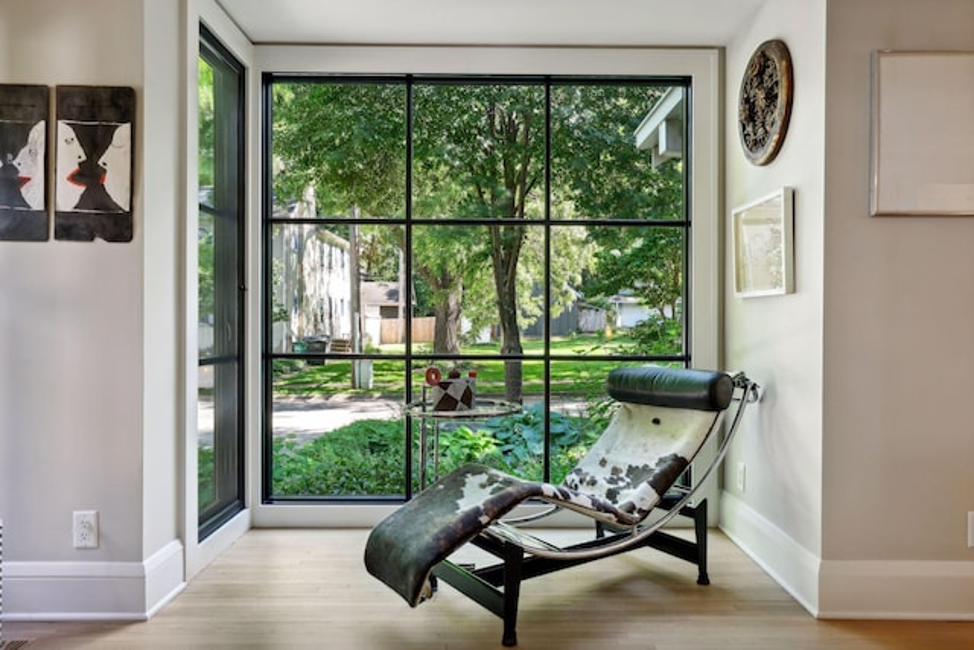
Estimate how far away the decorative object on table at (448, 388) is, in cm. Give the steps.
Edge pixels: (425, 379), (475, 379)
Physical span ≈ 21.3 cm
Span in pixels = 475 - 425 = 50 px
Focal length ≈ 680 px
Depth = focal length * physical span / span in pixels = 680 * 21.3 / 50 = 289.7 cm
